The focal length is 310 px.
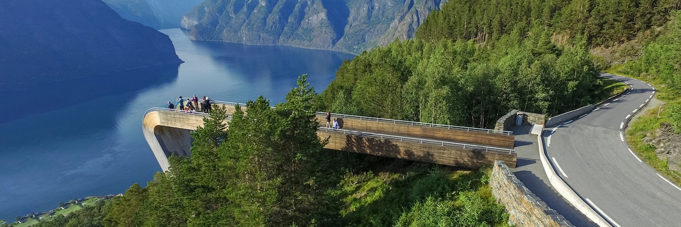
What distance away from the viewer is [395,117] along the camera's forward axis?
32.8 m

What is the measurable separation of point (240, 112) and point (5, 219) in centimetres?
8710

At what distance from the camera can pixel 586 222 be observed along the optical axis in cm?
1255

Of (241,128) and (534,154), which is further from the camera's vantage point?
(534,154)

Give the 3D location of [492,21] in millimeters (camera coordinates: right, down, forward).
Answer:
(36438, -22113, 74188)

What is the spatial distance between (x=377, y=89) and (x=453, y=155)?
15953mm

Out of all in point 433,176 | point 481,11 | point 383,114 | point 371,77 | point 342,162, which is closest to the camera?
point 433,176

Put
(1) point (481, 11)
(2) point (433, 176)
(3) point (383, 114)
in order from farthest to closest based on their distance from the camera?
1. (1) point (481, 11)
2. (3) point (383, 114)
3. (2) point (433, 176)

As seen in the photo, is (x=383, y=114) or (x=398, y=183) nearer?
(x=398, y=183)

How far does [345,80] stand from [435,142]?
137 feet

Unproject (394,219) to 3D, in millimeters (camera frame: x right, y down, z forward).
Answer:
(3071, 6021, 17500)

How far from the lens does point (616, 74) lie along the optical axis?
168 ft

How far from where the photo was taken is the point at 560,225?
1104 cm

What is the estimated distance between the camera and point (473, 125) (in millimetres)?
30641

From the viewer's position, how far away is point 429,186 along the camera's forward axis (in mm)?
18266

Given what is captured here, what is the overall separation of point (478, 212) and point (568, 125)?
1530 cm

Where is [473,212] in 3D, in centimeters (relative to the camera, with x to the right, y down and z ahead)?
(628, 465, 1456)

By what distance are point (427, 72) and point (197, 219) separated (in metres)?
23.4

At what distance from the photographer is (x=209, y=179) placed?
17.6 meters

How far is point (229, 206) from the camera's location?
15.5 meters

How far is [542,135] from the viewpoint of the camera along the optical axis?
21766 millimetres

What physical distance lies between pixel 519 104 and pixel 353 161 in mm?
17087

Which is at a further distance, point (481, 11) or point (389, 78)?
point (481, 11)
